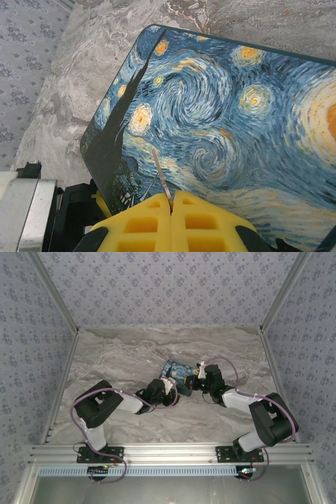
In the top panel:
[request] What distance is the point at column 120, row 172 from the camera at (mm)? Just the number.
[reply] 136
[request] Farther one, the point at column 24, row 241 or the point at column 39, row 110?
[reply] point at column 39, row 110
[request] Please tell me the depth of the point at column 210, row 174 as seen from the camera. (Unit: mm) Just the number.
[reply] 98
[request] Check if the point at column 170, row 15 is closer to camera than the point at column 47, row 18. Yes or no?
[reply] Yes
